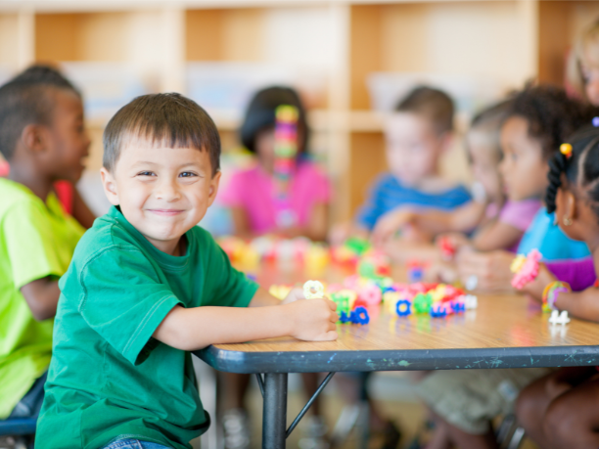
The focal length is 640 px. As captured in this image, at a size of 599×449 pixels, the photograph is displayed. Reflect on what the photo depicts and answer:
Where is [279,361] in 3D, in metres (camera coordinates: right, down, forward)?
(-0.03, 0.20, 0.93)

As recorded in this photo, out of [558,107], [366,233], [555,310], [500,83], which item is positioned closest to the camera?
[555,310]

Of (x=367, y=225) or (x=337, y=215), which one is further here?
(x=337, y=215)

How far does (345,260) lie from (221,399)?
3.44 feet

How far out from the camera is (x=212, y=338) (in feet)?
3.24

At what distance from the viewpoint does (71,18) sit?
3843 mm

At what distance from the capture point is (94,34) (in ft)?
12.8

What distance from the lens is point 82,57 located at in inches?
154

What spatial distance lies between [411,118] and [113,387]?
2.12 meters

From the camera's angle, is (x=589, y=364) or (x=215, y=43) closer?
(x=589, y=364)

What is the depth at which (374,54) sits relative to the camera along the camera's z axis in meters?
3.55

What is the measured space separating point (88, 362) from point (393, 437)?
1.80 meters

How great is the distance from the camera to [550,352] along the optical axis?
1.00 m

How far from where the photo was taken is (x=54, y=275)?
1.32m

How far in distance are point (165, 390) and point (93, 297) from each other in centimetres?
21

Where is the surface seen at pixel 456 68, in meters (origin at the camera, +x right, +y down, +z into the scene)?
(0.89, -0.88, 3.63)

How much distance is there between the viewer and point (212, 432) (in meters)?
2.64

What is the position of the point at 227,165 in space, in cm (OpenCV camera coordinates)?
(-40, -33, 354)

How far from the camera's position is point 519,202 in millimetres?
1929

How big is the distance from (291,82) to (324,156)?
44 cm

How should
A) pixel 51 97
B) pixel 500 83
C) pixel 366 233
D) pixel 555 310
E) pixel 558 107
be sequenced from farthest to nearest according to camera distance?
1. pixel 500 83
2. pixel 366 233
3. pixel 558 107
4. pixel 51 97
5. pixel 555 310

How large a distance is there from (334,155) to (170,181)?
2.45 meters

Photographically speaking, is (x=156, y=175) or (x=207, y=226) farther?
(x=207, y=226)
